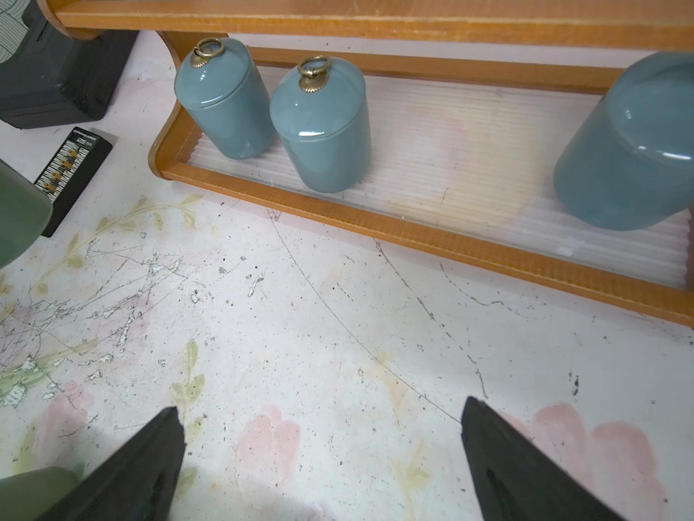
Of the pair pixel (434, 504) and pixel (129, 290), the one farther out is pixel (129, 290).
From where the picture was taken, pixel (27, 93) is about 35.6 cm away.
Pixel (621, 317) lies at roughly 22.6 cm from the camera.
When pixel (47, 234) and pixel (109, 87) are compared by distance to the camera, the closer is pixel (47, 234).
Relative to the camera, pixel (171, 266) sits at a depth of 30.2 cm.
